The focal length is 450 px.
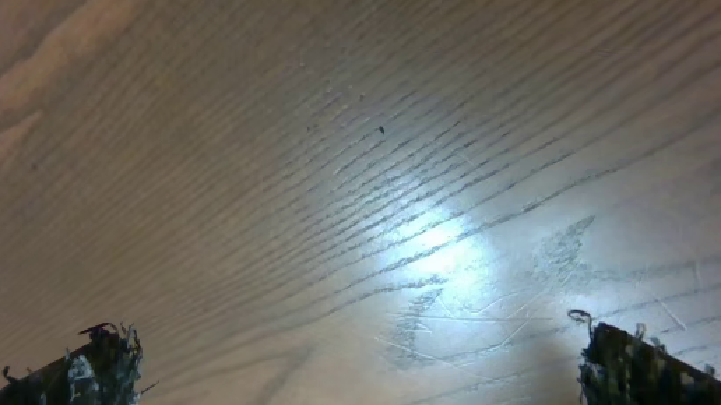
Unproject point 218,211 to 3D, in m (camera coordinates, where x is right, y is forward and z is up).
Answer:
(-0.071, 0.224, -0.005)

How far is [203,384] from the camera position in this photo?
11.13 inches

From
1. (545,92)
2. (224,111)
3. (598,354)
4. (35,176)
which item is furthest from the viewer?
(35,176)

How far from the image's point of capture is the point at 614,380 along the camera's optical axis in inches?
3.36

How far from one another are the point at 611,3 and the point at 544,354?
16.6 centimetres

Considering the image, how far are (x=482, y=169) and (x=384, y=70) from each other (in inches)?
2.34

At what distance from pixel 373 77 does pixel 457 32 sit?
3.6 cm

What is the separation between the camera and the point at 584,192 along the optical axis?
195mm

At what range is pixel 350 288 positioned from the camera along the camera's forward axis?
234mm

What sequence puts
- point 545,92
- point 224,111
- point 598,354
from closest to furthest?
point 598,354
point 545,92
point 224,111

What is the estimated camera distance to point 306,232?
0.22 meters

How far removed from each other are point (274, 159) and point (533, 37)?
0.388ft

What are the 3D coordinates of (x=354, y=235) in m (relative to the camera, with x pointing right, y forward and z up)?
(-0.003, 0.220, -0.016)

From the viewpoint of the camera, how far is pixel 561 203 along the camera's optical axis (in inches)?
7.84

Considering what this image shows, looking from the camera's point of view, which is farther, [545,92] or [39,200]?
[39,200]

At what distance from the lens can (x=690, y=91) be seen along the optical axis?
0.567ft

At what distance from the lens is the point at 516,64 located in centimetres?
17.7

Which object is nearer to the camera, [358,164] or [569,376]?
[358,164]

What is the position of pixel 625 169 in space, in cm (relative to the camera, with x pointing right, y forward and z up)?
(10.9, 18.9, 1.4)

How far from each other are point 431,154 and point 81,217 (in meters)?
0.19

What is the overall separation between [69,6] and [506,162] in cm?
19.8

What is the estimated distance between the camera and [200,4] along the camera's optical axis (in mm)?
182

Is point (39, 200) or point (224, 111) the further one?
point (39, 200)
